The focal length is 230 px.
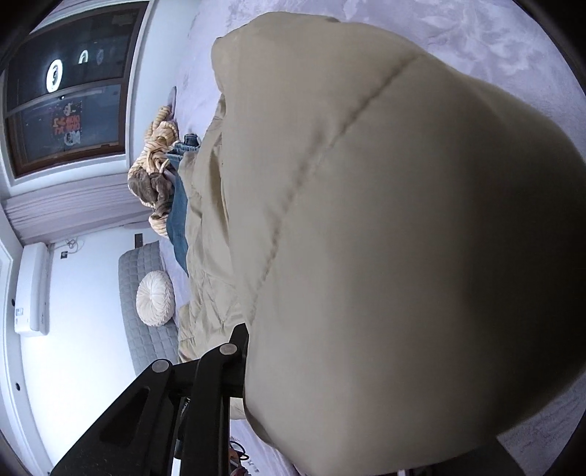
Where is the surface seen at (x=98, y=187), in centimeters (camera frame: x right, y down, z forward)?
(-161.5, -52.1, 135.6)

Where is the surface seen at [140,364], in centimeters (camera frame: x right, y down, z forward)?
(-102.0, 80.6, 115.2)

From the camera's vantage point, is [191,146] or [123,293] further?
[123,293]

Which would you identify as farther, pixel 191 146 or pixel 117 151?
pixel 117 151

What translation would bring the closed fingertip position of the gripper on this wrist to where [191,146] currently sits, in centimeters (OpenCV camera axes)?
(-24.5, -29.6, 36.3)

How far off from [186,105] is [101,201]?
4.995 ft

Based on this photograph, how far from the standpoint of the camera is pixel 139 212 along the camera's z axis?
1840mm

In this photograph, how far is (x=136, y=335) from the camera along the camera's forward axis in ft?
4.069

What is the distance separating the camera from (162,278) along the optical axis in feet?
4.260

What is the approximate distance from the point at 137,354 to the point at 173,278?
65.9cm

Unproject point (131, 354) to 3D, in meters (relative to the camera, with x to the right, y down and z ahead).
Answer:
(-1.119, 0.761, 1.187)

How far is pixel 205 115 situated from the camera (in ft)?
1.486

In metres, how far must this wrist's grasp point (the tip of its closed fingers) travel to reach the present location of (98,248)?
2.328

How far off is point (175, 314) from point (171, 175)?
93.9cm

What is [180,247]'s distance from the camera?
2.254 feet

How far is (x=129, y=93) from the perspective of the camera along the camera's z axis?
101.3 cm

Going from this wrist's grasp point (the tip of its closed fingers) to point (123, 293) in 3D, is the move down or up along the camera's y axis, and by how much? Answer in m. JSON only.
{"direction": "down", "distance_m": 0.313}

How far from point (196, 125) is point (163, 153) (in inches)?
11.55

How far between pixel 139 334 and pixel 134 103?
66.36 inches

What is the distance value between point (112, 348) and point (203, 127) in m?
1.716

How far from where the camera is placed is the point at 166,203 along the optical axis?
67.0cm

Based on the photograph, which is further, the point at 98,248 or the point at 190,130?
the point at 98,248

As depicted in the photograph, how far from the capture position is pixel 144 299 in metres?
1.266

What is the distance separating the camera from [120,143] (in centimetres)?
134.5
